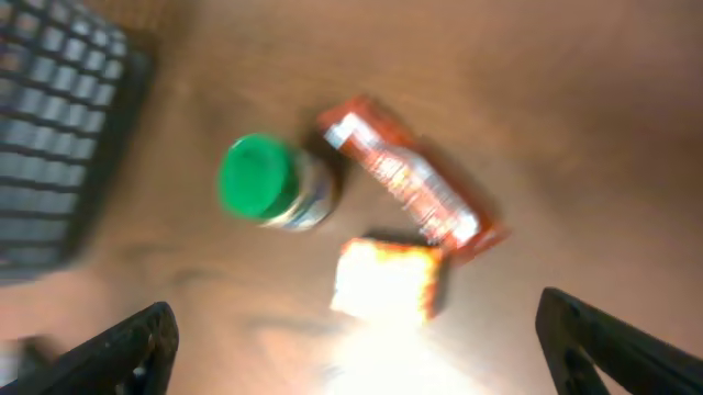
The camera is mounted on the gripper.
Input: Relative to the gripper, is the bottle at (275, 182) on the left?
Output: yes
Input: How much farther forward along the gripper's pointing direction is the bottle at (275, 182) than the fingertips? Tell me briefly.
Output: The bottle at (275, 182): 170 mm.
